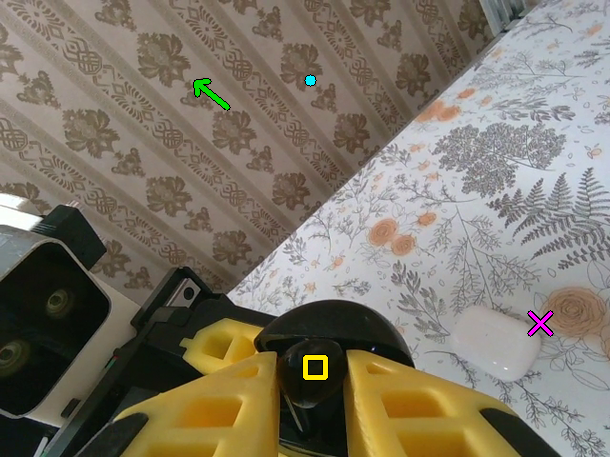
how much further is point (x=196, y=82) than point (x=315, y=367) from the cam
about 442 mm

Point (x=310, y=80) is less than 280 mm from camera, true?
nope

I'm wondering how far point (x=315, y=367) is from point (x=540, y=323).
about 262 mm

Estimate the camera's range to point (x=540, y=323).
about 273 mm

